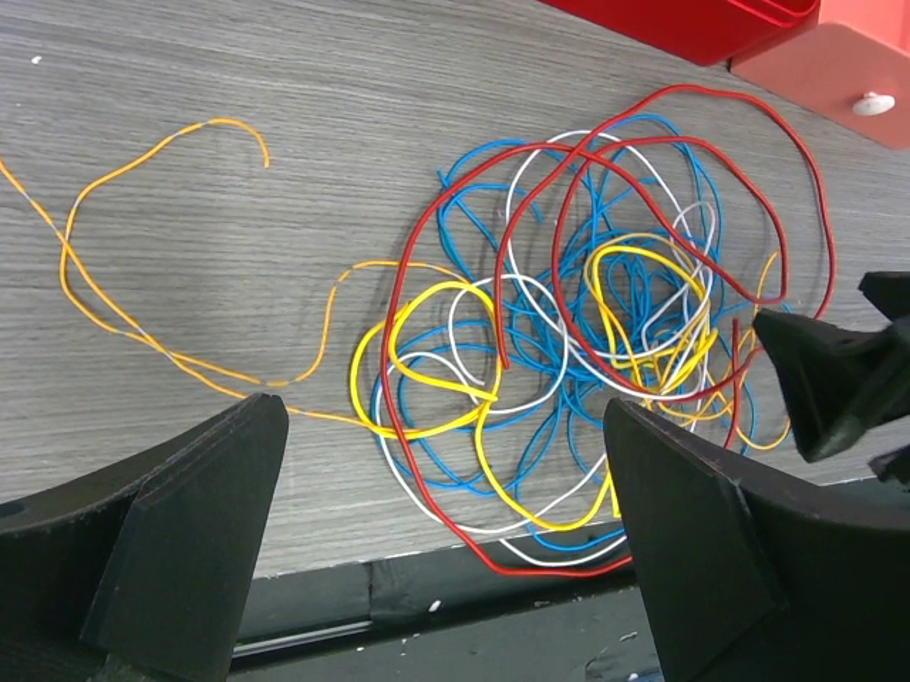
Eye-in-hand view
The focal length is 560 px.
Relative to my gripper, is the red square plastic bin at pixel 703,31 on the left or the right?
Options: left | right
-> right
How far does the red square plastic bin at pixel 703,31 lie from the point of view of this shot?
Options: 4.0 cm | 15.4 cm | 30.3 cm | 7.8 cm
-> 30.3 cm
